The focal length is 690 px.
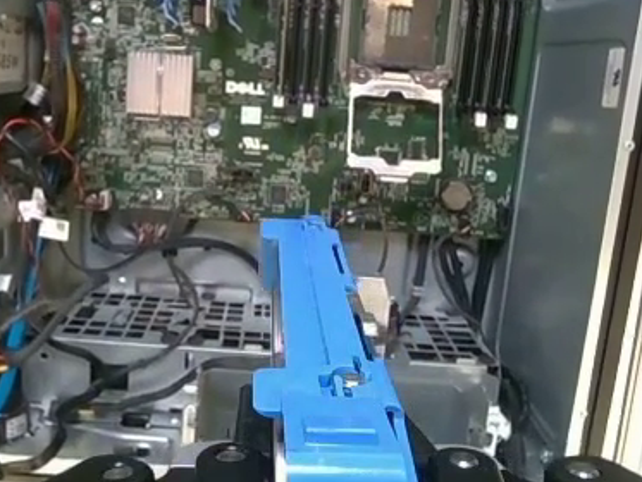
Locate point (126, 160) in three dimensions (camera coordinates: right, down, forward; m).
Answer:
(-0.139, -0.057, 0.475)

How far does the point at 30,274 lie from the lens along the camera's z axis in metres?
0.422

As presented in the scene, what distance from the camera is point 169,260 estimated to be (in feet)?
1.599

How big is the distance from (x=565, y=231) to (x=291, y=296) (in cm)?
28.0

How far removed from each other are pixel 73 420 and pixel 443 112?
31.9 cm

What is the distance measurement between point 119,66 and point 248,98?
0.092 metres

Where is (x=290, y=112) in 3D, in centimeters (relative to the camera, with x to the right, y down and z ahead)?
(-2.2, -9.0, 47.3)

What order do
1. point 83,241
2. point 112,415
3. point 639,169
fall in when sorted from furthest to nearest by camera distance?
point 83,241
point 112,415
point 639,169

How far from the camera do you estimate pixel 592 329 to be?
366 millimetres

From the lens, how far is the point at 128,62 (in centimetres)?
44.9

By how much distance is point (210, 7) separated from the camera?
383 mm

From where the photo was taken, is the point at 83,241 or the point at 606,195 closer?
the point at 606,195

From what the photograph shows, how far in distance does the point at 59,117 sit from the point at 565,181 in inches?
12.13

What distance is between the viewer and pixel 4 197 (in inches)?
15.89

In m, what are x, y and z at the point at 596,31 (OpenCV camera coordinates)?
(0.155, -0.119, 0.392)

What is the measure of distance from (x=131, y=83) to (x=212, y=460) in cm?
38.6

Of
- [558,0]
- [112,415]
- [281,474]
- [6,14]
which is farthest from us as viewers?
[558,0]

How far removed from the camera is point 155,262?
504 millimetres

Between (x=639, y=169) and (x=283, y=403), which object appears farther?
(x=639, y=169)

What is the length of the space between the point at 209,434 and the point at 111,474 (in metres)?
0.308

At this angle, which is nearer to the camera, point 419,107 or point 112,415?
point 112,415

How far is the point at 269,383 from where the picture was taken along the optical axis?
0.432 feet

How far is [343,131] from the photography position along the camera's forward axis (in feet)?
1.573
